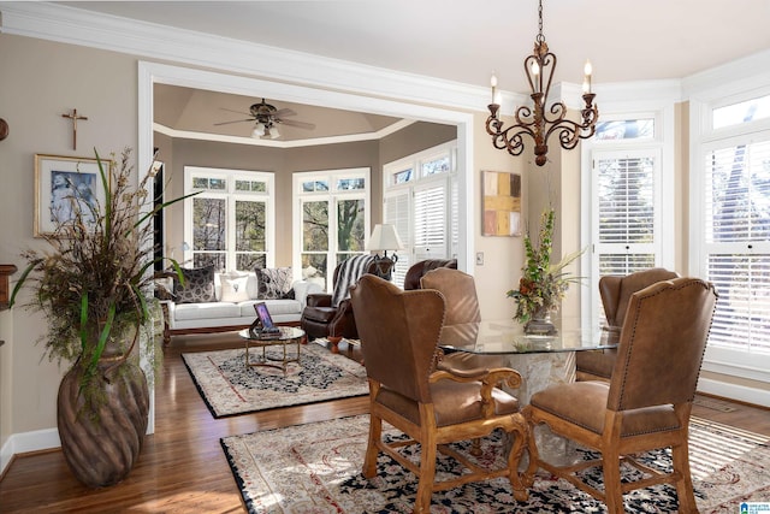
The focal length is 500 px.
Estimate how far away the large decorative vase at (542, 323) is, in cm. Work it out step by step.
Edges: (523, 329), (557, 329)
True span ≈ 19.2 cm
Apparent span = 557 − 523 = 34 px
Depth = focal length × true span ÷ apparent span = 500 × 19.2 ÷ 34 = 282.4 cm
